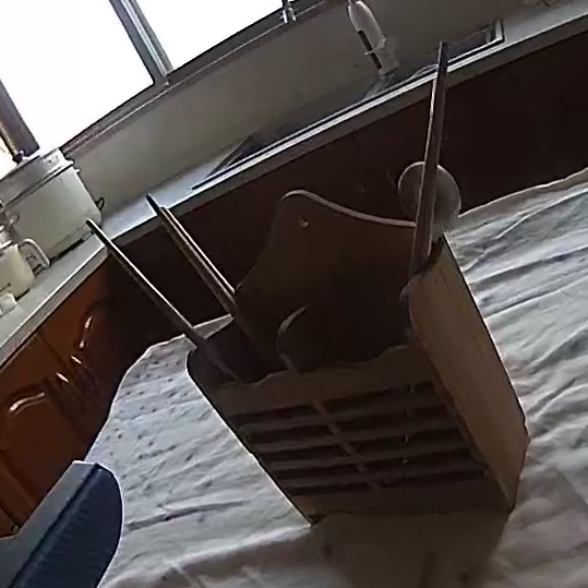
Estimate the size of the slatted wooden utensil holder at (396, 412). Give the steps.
Physical span ≈ 18.5 cm
Edge pixels: (275, 216), (415, 512)
Apparent span = √((415 - 275)² + (512 - 216)²) = 327 px
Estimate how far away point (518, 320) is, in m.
0.500
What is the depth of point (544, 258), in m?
0.557
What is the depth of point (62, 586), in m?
0.085
